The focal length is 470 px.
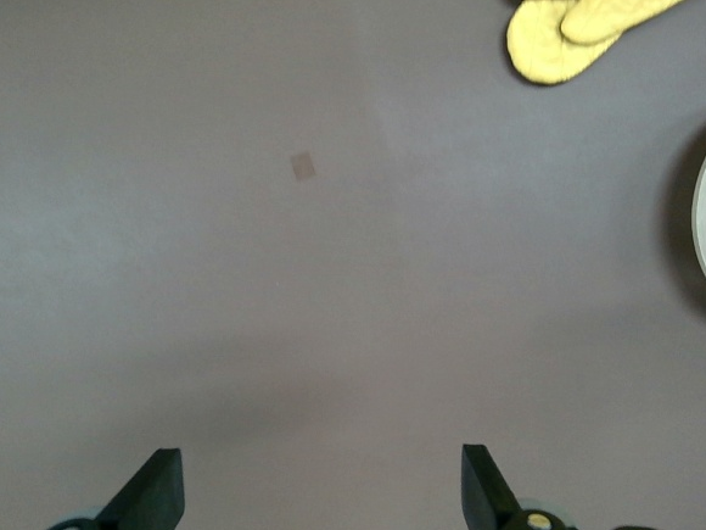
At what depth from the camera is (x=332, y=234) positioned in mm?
561

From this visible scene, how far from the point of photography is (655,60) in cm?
54.2

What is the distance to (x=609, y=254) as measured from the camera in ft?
1.831

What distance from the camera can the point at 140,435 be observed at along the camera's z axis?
58.3 centimetres

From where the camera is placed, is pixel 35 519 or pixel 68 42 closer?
pixel 68 42

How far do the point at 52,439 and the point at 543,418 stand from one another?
61.4 centimetres

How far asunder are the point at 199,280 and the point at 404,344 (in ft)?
0.852

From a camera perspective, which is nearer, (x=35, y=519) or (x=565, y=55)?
(x=565, y=55)

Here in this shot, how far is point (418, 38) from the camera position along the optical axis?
21.49 inches

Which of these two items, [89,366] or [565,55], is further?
[89,366]

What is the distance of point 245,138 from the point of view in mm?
556

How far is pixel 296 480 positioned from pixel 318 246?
295 millimetres

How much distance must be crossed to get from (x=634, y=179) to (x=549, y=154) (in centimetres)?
10.6

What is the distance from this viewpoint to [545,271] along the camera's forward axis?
1.840 feet

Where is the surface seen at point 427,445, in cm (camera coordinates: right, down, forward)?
(9.3, 22.4, 57.8)

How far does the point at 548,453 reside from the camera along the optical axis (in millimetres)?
576

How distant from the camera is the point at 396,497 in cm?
58.3

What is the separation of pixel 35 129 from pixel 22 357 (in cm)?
27.8

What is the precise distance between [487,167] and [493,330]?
194mm

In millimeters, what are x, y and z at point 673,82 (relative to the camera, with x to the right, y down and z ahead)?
(370, -210, 544)

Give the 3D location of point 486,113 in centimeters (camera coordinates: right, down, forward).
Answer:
(15.5, -17.5, 55.0)
